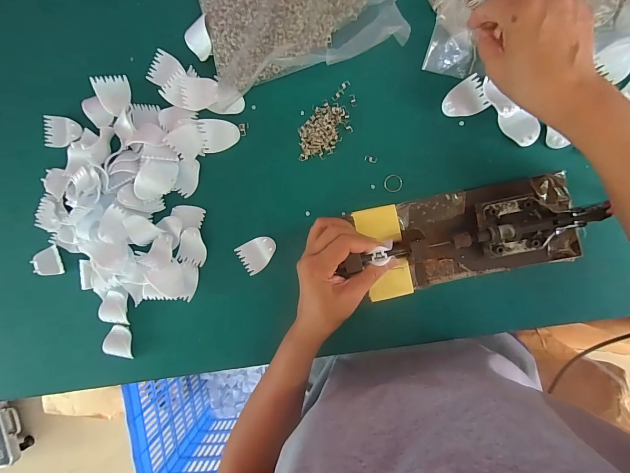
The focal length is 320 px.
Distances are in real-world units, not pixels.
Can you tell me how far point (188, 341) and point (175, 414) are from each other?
702 millimetres

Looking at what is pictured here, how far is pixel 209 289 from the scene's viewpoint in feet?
1.34

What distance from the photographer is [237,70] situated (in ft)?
1.24

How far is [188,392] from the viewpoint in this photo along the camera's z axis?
102.1 cm

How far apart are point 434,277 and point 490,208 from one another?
0.318 feet

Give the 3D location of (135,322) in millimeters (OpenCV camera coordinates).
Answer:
(-235, 111, 415)

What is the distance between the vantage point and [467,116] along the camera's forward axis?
0.36 meters

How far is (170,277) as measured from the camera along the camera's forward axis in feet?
1.28

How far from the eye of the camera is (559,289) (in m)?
0.42

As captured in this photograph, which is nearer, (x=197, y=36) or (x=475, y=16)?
(x=475, y=16)

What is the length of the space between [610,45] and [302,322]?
432 mm

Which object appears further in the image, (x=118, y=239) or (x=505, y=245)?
(x=118, y=239)

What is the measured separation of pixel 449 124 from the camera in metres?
0.36

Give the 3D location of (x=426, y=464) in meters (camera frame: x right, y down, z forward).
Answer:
(0.077, 0.158, 0.221)

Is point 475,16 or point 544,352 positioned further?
point 544,352

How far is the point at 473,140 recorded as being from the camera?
0.37 metres

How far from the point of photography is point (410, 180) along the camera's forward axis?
1.230 ft

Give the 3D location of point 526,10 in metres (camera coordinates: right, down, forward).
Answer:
(0.169, -0.181, 0.254)

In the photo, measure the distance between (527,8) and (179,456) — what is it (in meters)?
1.20

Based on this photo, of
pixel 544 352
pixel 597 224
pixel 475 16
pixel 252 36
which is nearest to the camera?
pixel 475 16

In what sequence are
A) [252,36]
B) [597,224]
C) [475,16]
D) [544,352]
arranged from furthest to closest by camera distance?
[544,352], [597,224], [252,36], [475,16]

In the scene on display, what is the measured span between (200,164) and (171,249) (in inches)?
4.41

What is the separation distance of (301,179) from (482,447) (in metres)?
0.30
